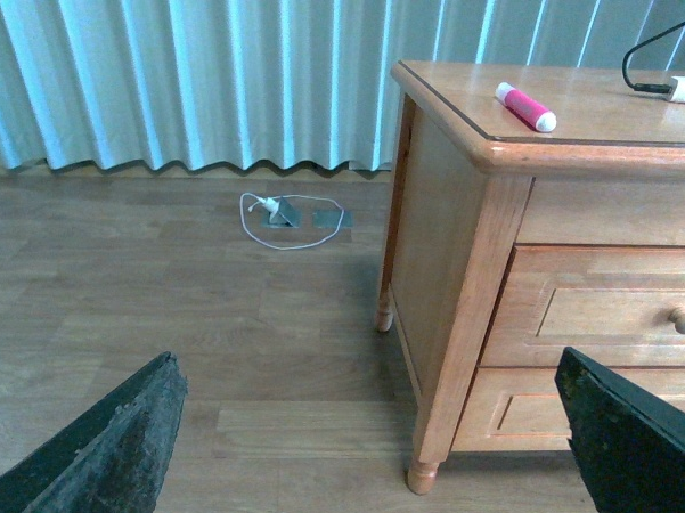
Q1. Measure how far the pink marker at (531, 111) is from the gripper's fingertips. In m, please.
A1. Roughly 0.353 metres.

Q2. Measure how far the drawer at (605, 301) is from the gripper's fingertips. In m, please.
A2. Roughly 0.427 metres.

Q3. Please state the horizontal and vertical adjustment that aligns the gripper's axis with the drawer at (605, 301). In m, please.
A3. Right 0.268 metres; down 0.166 metres.

